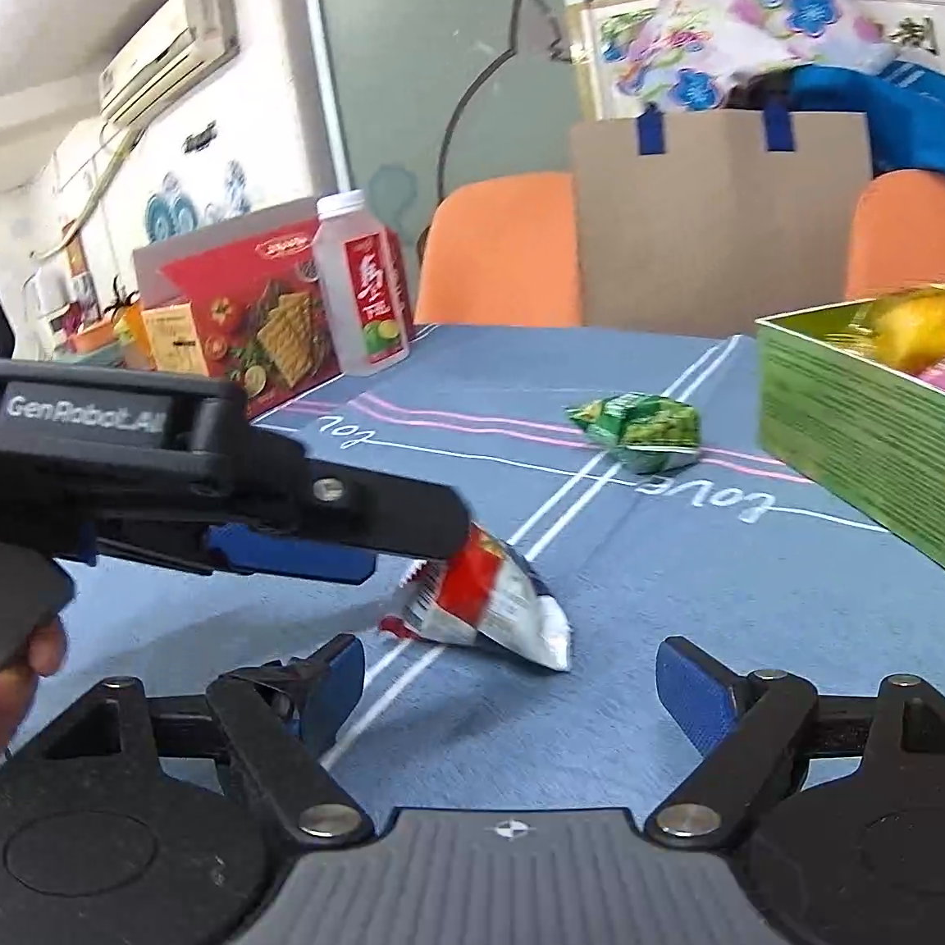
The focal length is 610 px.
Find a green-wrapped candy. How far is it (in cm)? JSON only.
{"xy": [649, 432], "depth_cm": 27.2}
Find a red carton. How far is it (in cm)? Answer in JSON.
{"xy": [253, 291], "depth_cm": 43.0}
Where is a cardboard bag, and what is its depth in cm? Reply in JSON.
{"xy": [713, 221], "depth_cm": 70.4}
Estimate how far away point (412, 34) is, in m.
1.024
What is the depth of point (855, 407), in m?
0.218
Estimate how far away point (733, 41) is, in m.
0.617
